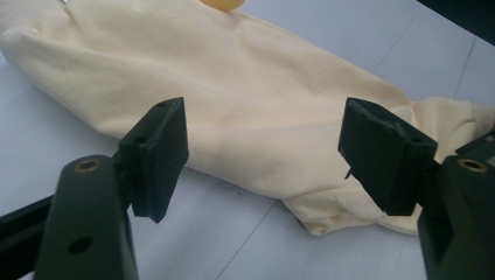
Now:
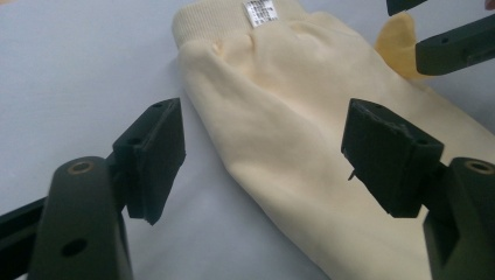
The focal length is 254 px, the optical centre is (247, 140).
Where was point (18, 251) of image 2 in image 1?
on the gripper
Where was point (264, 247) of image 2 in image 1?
hidden
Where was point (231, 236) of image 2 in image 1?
hidden
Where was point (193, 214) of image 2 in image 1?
hidden
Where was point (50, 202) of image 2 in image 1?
on the gripper
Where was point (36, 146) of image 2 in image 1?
out of view
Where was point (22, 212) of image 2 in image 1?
on the gripper
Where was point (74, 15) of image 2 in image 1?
out of view
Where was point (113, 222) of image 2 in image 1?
on the gripper
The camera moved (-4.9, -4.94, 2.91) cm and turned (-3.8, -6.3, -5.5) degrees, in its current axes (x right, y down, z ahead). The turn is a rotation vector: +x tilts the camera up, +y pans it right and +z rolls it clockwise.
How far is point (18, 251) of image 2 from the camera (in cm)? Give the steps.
Match in image 1: it moves with the camera, so can't triangulate
Estimated depth: about 6.3 cm
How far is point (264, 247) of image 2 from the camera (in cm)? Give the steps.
Match in image 1: hidden, so can't triangulate
Estimated depth: about 14.2 cm
